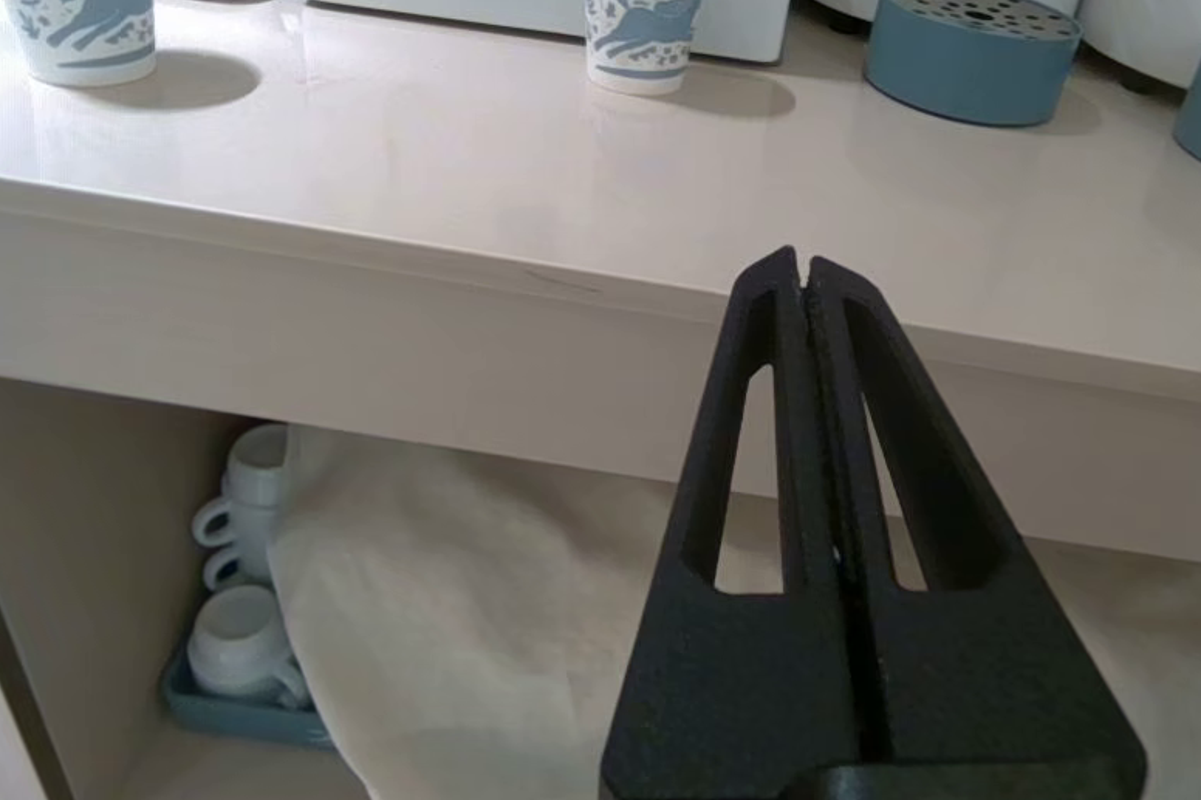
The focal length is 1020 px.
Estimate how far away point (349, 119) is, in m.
0.456
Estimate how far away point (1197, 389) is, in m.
0.385
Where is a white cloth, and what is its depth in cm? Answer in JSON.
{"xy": [463, 560], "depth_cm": 67.9}
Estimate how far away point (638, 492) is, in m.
0.688
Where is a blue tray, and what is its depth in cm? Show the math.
Location: (209, 715)
Opposite edges: (162, 676), (305, 745)
Size in the image = sqrt((305 - 162)**2 + (745 - 676)**2) = 159 px
Actual size ~ 11.1 cm
Distance from the camera = focal length * actual size / size in the image = 1020 * 11.1 / 159 = 71.2 cm
